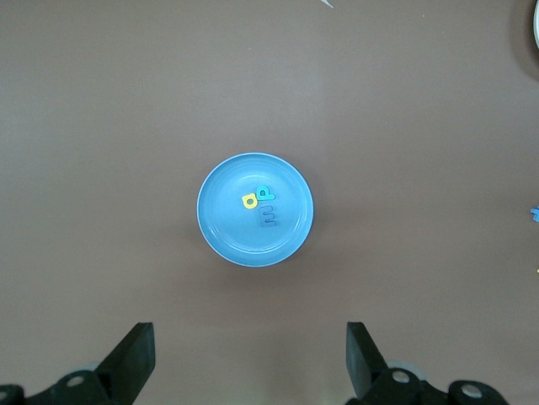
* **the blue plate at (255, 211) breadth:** 19.4 centimeters
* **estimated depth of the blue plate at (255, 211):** 57.0 centimeters
